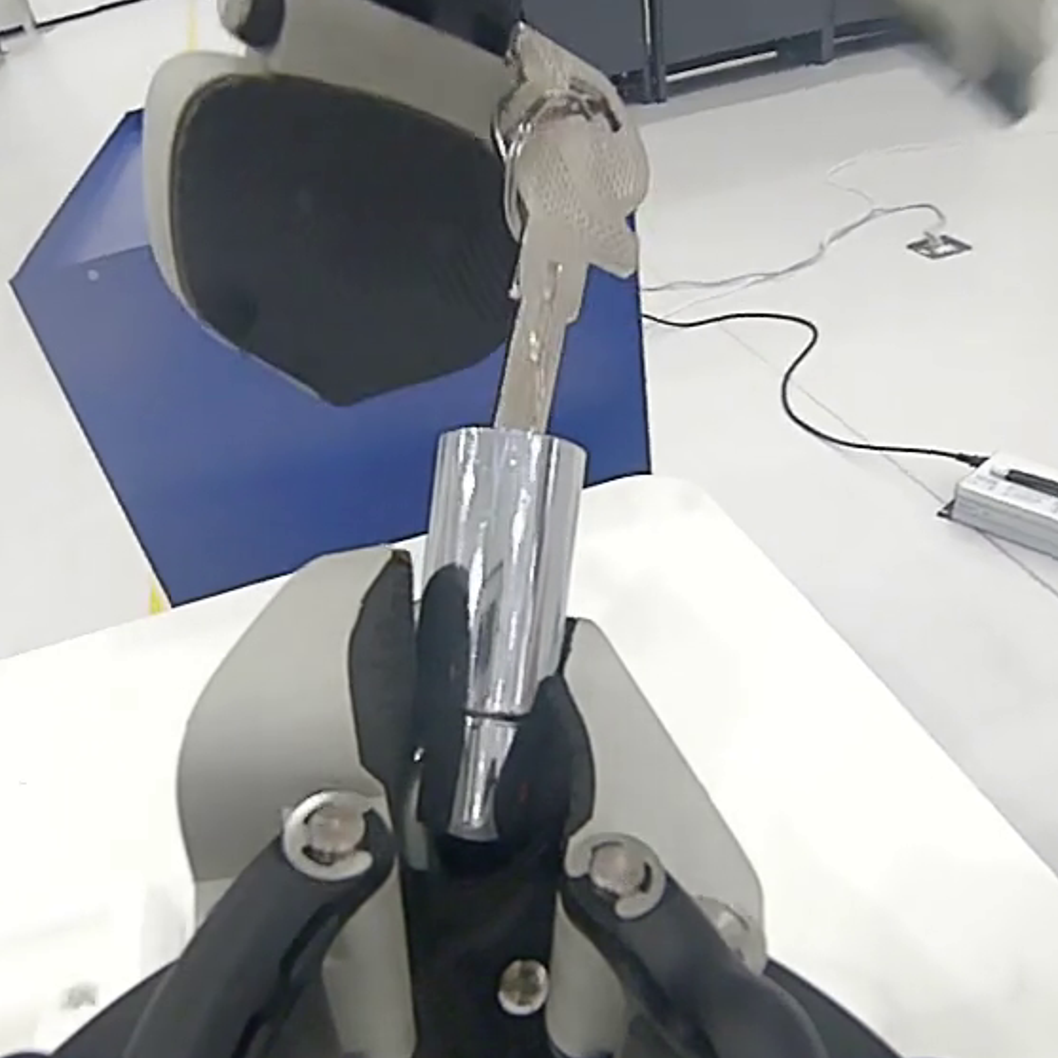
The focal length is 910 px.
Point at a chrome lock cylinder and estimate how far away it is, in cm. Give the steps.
Pixel: (502, 574)
Endpoints: (461, 836), (514, 429)
Apparent size = √((514 − 461)² + (836 − 429)²) = 410 px
Actual size ≈ 5.0 cm
Depth = focal length × actual size ÷ apparent size = 910 × 5.0 ÷ 410 = 11.1 cm
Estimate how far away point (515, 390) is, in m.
0.120
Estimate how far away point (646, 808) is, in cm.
9.7
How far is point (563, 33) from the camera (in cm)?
362.4
